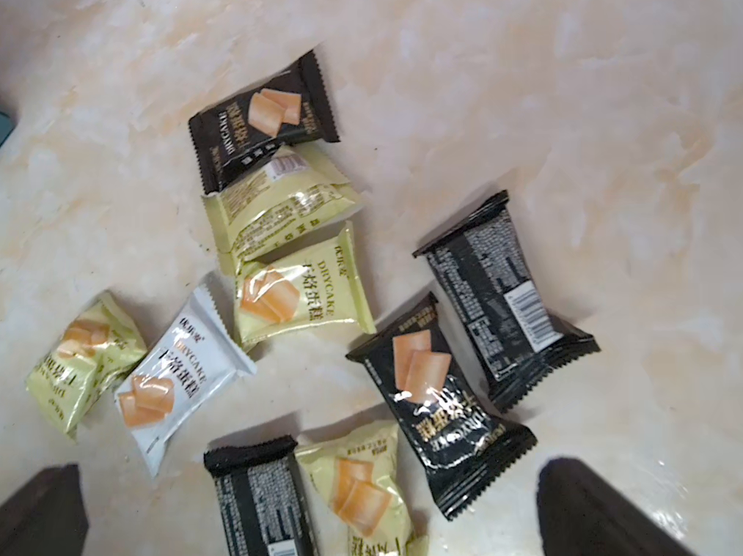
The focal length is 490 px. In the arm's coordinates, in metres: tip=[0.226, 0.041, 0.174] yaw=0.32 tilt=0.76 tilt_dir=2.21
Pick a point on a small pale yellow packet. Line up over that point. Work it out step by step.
Small pale yellow packet: pixel (347, 466)
Going straight down, the gripper lands at: (396, 419)
Gap right in the image ≈ -0.023 m
Gap up in the image ≈ -0.020 m
Image right, in the arm's axes = (cos(yaw), sin(yaw)) = (cos(0.32), sin(0.32)) = (0.949, 0.315)
Image up, in the arm's axes = (-sin(yaw), cos(yaw)) = (-0.315, 0.949)
Move = gap right × image right + gap up × image up = -0.023 × (0.949, 0.315) + (-0.020) × (-0.315, 0.949) = (-0.016, -0.026) m
New position = tip + move = (0.226, 0.041) + (-0.016, -0.026) = (0.210, 0.015) m
Length of the move = √((-0.016)² + (-0.026)²) = 0.031 m
Lined up before the move (within 0.02 m)? 0.031 ≥ 0.02, so no
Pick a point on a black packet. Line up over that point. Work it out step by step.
Black packet: pixel (528, 341)
Going straight down, the gripper lands at: (396, 419)
Gap right in the image ≈ 0.060 m
Gap up in the image ≈ 0.034 m
Image right, in the arm's axes = (cos(yaw), sin(yaw)) = (cos(0.32), sin(0.32)) = (0.949, 0.315)
Image up, in the arm's axes = (-sin(yaw), cos(yaw)) = (-0.315, 0.949)
Move = gap right × image right + gap up × image up = 0.060 × (0.949, 0.315) + 0.034 × (-0.315, 0.949) = (0.046, 0.051) m
New position = tip + move = (0.226, 0.041) + (0.046, 0.051) = (0.272, 0.092) m
Length of the move = √(0.046² + 0.051²) = 0.069 m
Lined up before the move (within 0.02 m)? 0.069 ≥ 0.02, so no
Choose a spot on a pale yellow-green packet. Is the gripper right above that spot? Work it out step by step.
Pale yellow-green packet: pixel (97, 353)
Going straight down, the gripper lands at: (396, 419)
Gap right in the image ≈ -0.166 m
Gap up in the image ≈ 0.028 m
Image right, in the arm's axes = (cos(yaw), sin(yaw)) = (cos(0.32), sin(0.32)) = (0.949, 0.315)
Image up, in the arm's axes = (-sin(yaw), cos(yaw)) = (-0.315, 0.949)
Move = gap right × image right + gap up × image up = -0.166 × (0.949, 0.315) + 0.028 × (-0.315, 0.949) = (-0.166, -0.026) m
New position = tip + move = (0.226, 0.041) + (-0.166, -0.026) = (0.060, 0.015) m
Length of the move = √((-0.166)² + (-0.026)²) = 0.168 m
Lined up (within 0.02 m)? 0.168 ≥ 0.02, so no
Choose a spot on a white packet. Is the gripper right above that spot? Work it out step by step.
White packet: pixel (195, 356)
Going straight down, the gripper lands at: (396, 419)
Gap right in the image ≈ -0.109 m
Gap up in the image ≈ 0.027 m
Image right, in the arm's axes = (cos(yaw), sin(yaw)) = (cos(0.32), sin(0.32)) = (0.949, 0.315)
Image up, in the arm's axes = (-sin(yaw), cos(yaw)) = (-0.315, 0.949)
Move = gap right × image right + gap up × image up = -0.109 × (0.949, 0.315) + 0.027 × (-0.315, 0.949) = (-0.112, -0.009) m
New position = tip + move = (0.226, 0.041) + (-0.112, -0.009) = (0.114, 0.032) m
Length of the move = √((-0.112)² + (-0.009)²) = 0.112 m
Lined up (within 0.02 m)? 0.112 ≥ 0.02, so no
